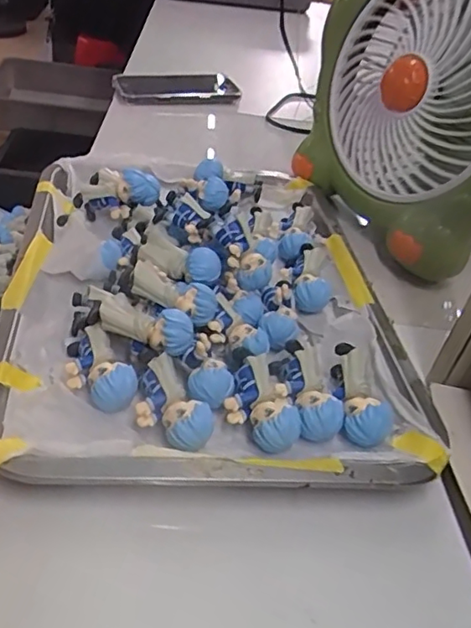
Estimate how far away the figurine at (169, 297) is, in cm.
36.2
